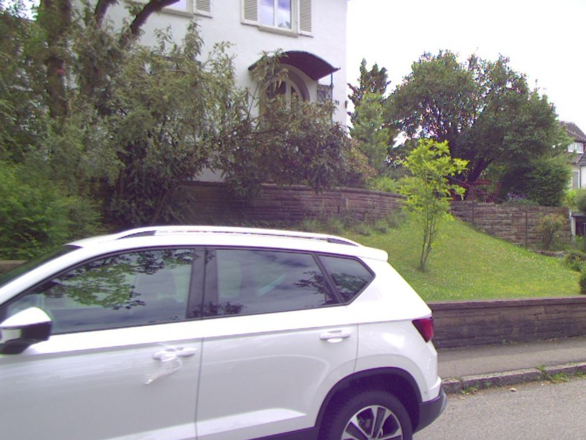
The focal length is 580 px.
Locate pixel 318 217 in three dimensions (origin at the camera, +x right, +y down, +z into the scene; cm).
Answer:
(58, -5, 1259)

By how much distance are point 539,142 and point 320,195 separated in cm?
813

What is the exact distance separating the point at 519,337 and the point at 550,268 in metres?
4.54

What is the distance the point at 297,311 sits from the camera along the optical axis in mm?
3450

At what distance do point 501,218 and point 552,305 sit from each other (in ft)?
23.6

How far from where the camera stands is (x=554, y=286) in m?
10.6

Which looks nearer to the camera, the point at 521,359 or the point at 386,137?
the point at 521,359

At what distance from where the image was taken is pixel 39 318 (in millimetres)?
2616

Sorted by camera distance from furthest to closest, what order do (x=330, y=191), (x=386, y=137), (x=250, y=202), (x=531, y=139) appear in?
(x=386, y=137) > (x=531, y=139) > (x=330, y=191) > (x=250, y=202)

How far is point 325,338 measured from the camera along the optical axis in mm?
3403

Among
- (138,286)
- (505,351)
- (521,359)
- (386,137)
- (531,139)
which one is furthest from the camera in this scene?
(386,137)

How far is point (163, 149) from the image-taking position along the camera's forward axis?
1077 cm

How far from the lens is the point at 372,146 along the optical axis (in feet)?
103

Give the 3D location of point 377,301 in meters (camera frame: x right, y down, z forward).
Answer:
(0.56, 0.51, 3.73)

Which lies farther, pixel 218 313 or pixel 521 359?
pixel 521 359

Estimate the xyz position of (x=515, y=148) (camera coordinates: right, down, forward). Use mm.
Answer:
(6665, -2060, 16966)

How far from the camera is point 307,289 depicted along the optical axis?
358 centimetres

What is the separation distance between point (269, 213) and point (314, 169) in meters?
1.98

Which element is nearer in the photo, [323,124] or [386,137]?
[323,124]

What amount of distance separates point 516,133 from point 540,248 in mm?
3467

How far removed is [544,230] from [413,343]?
1352 cm

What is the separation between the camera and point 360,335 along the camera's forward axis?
3.53 m

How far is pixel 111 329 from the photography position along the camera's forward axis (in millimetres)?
2972
